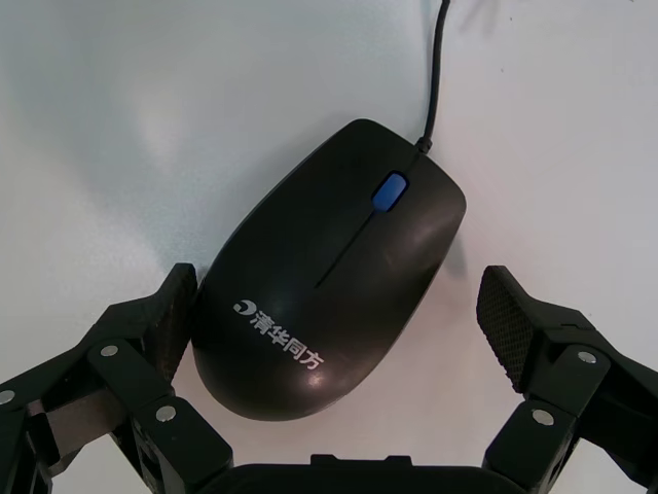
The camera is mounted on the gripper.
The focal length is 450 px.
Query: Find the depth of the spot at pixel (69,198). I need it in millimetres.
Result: 151 mm, roughly.
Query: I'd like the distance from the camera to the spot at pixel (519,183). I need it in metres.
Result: 0.167 m from the camera.
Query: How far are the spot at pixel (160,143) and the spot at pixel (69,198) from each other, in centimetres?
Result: About 3.6 cm apart.
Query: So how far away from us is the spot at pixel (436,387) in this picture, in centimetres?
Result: Depth: 15.6 cm.
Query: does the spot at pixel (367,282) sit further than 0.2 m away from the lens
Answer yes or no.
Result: no
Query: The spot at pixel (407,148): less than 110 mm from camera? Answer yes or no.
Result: no
